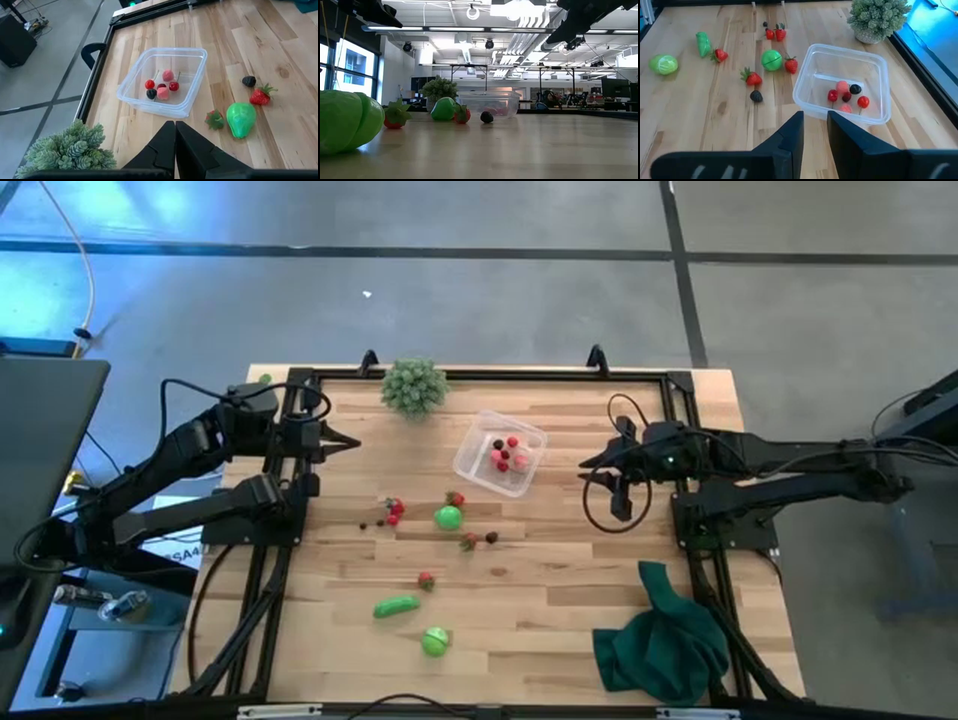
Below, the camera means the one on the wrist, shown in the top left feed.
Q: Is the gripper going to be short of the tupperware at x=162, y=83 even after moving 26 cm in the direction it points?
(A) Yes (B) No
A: A
